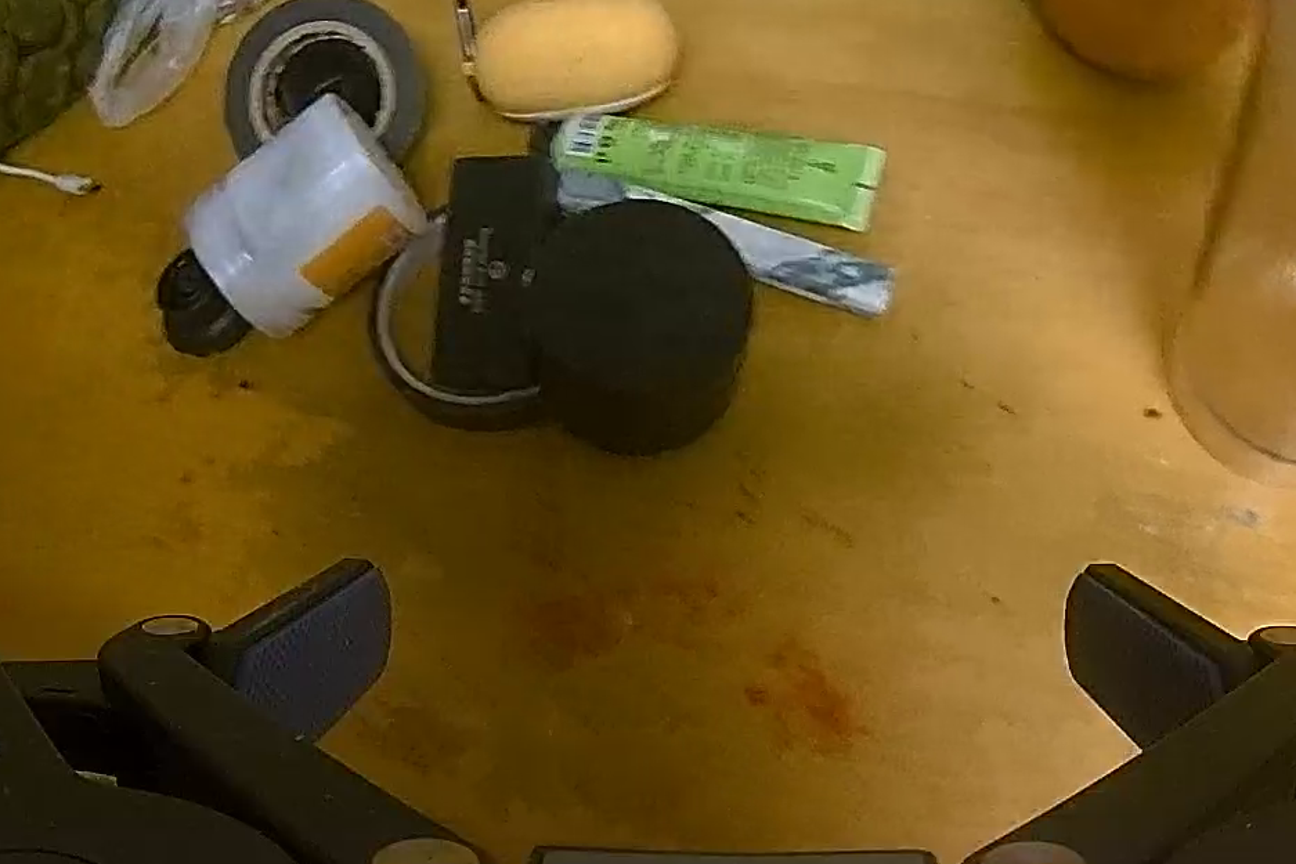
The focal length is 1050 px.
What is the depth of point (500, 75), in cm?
33.2
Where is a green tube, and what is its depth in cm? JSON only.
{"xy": [715, 166], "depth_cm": 31.5}
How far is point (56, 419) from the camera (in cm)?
32.3
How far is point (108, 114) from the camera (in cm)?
39.7
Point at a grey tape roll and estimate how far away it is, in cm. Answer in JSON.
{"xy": [316, 47], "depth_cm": 33.7}
